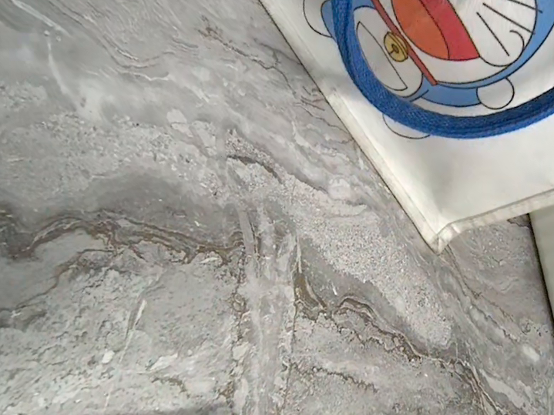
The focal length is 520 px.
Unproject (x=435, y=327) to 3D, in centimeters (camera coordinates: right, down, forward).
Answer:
(12.1, 8.5, 37.2)

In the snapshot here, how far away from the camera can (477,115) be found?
30.6 cm

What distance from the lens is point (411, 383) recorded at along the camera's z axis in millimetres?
344

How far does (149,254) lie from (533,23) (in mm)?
228

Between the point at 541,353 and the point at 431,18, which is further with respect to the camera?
the point at 541,353

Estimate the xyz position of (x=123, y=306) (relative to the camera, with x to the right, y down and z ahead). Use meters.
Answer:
(-0.067, 0.044, 0.247)

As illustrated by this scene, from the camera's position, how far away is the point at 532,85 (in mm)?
285

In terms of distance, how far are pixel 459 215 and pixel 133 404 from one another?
24.9cm

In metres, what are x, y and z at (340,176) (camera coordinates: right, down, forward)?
(0.044, -0.018, 0.349)

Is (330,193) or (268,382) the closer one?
(268,382)

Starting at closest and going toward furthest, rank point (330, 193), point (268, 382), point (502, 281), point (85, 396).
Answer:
point (85, 396), point (268, 382), point (330, 193), point (502, 281)

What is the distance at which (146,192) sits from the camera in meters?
0.269

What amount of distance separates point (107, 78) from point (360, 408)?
8.71 inches

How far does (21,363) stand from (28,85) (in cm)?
10.9

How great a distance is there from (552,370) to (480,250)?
152 mm

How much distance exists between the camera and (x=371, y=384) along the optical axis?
1.059 ft

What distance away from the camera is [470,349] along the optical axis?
0.391 meters

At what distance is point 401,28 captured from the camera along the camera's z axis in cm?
30.5

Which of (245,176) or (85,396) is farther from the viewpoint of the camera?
(245,176)

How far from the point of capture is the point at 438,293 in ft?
1.252

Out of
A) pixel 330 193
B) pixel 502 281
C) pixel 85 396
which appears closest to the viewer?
pixel 85 396

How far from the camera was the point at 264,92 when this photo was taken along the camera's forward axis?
0.326 metres
